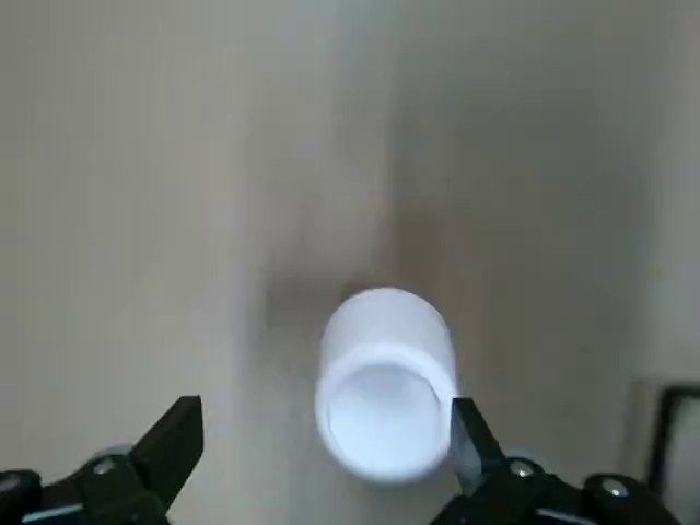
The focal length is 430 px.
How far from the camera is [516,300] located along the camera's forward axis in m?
0.24

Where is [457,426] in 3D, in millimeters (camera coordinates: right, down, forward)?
(32, 48, 129)

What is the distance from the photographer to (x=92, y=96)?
0.25 meters

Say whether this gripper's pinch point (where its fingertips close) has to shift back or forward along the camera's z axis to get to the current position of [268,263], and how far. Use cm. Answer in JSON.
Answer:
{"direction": "forward", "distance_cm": 9.2}

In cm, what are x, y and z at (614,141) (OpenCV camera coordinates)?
(14.2, -6.9, 22.7)

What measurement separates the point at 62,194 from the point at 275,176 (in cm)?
13.1

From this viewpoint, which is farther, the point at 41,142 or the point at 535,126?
the point at 41,142

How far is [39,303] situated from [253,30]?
0.21 m

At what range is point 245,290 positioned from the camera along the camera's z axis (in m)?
0.25

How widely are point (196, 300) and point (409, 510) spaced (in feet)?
0.59

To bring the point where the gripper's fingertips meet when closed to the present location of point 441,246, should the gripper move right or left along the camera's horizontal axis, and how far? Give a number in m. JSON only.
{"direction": "right", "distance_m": 0.059}

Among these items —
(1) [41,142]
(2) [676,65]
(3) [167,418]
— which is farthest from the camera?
(1) [41,142]

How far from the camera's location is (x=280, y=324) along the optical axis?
0.25m

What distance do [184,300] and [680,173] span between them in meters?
0.29

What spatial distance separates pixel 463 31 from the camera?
228 millimetres

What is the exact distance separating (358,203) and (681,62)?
0.18 m

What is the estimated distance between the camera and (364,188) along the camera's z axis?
24.0 cm

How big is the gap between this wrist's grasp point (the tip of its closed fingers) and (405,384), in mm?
31

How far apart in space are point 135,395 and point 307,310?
0.12 metres

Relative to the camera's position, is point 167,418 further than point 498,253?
No

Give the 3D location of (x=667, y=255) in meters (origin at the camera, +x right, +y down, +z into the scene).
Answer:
(0.173, -0.007, 0.230)

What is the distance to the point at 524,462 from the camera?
9.7 centimetres

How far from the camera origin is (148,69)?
0.797 feet

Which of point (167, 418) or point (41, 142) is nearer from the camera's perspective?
point (167, 418)

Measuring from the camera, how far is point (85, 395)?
0.26 m

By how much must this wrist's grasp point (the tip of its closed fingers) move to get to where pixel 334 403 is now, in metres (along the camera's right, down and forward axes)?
(0.001, 0.002, 0.011)

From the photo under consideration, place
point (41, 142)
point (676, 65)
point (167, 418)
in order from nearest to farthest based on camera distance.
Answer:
point (167, 418) < point (676, 65) < point (41, 142)
